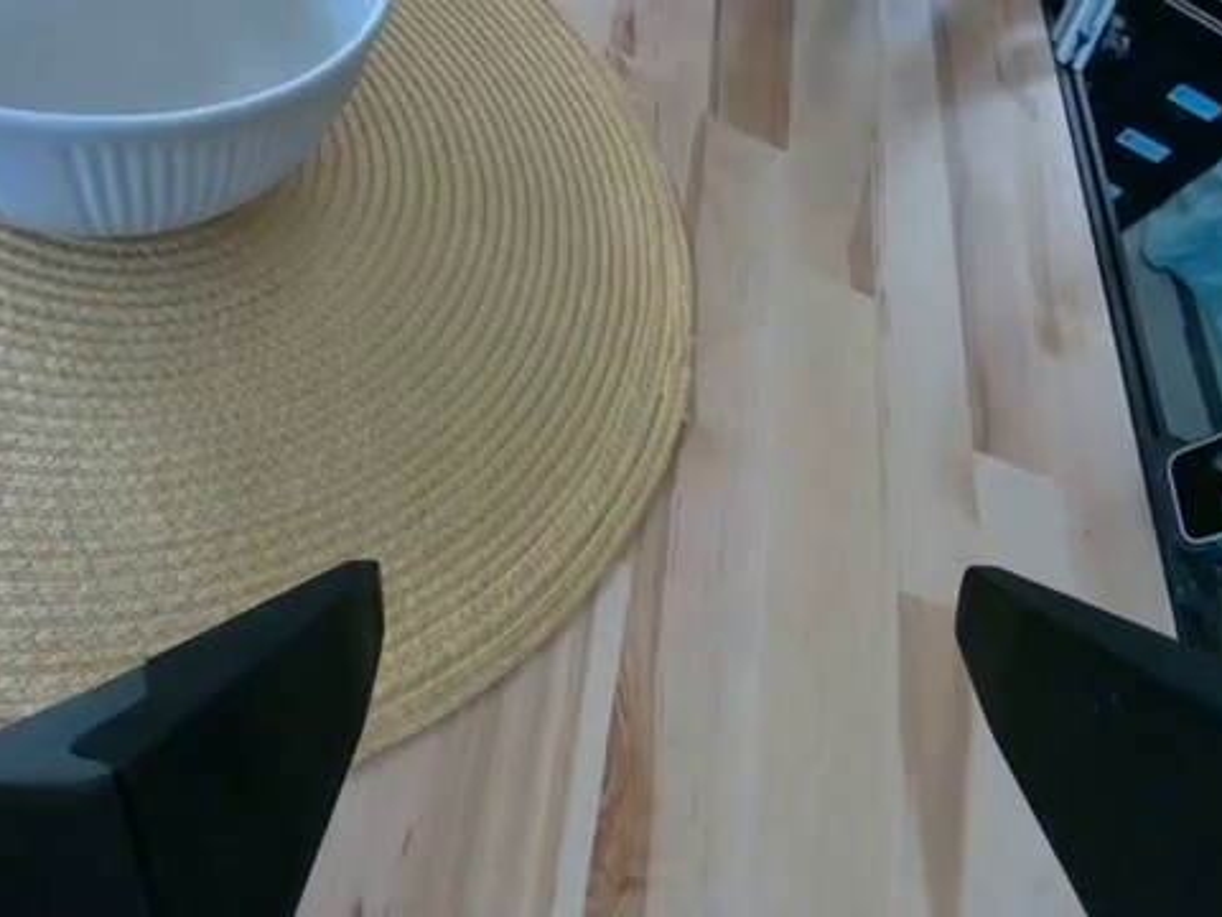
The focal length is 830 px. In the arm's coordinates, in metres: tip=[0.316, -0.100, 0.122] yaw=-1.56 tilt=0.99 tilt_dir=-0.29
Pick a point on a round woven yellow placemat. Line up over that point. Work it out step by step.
Round woven yellow placemat: pixel (123, 429)
Going straight down, the gripper lands at: (461, 788)
Error right in the image ≈ -0.096 m
Error up in the image ≈ 0.075 m
Image right, in the arm's axes = (cos(yaw), sin(yaw)) = (cos(-1.56), sin(-1.56)) = (0.011, -1.000)
Image up, in the arm's axes = (-sin(yaw), cos(yaw)) = (1.000, 0.011)
Move = error right · image right + error up · image up = -0.096 · (0.011, -1.000) + 0.075 · (1.000, 0.011) = (0.074, 0.097) m
Target = tip + move = (0.316, -0.100) + (0.074, 0.097) = (0.390, -0.003) m
Distance to move = √(0.074² + 0.097²) = 0.122 m
Lined up before moving (within 0.02 m)? 0.122 ≥ 0.02, so no
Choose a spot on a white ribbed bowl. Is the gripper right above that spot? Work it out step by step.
White ribbed bowl: pixel (133, 128)
Going straight down, the gripper lands at: (461, 788)
Error right in the image ≈ -0.099 m
Error up in the image ≈ 0.103 m
Image right, in the arm's axes = (cos(yaw), sin(yaw)) = (cos(-1.56), sin(-1.56)) = (0.011, -1.000)
Image up, in the arm's axes = (-sin(yaw), cos(yaw)) = (1.000, 0.011)
Move = error right · image right + error up · image up = -0.099 · (0.011, -1.000) + 0.103 · (1.000, 0.011) = (0.102, 0.100) m
Target = tip + move = (0.316, -0.100) + (0.102, 0.100) = (0.418, 0.000) m
Distance to move = √(0.102² + 0.100²) = 0.143 m
Lined up (within 0.02 m)? 0.143 ≥ 0.02, so no
